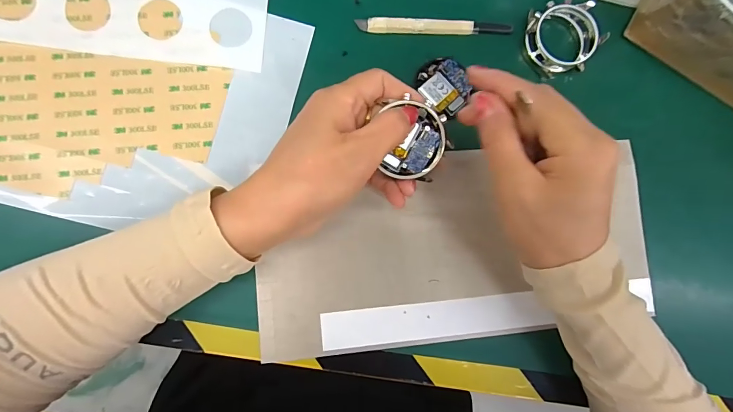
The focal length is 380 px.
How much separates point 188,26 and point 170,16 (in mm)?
13

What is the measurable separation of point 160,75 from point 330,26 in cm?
12.0

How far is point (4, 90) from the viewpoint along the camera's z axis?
0.809 ft

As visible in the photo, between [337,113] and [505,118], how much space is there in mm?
85

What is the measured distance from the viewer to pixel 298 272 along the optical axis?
0.828ft

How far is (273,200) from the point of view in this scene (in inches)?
7.52

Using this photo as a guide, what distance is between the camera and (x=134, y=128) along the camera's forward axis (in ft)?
0.82

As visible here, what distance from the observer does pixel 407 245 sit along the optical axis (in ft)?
0.91

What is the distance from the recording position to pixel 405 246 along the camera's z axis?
27.7 cm

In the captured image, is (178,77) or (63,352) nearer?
(63,352)

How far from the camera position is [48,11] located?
254 millimetres

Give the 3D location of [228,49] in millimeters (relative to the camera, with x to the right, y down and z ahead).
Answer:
(-95, -107, 263)

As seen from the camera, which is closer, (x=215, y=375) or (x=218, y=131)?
(x=218, y=131)

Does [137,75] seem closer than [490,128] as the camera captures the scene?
No

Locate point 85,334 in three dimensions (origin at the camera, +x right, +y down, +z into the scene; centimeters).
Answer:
(-14.1, 6.4, 19.0)

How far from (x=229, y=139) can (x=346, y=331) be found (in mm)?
150

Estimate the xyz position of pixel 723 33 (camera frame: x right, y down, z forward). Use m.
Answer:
(0.228, -0.110, 0.245)

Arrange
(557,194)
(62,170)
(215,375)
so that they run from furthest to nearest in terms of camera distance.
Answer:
(215,375) → (62,170) → (557,194)

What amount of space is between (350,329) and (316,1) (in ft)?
0.76

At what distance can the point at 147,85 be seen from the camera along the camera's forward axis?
0.26 meters

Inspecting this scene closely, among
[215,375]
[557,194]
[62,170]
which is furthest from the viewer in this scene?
[215,375]

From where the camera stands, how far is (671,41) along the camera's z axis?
0.27 meters

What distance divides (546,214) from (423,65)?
0.466ft
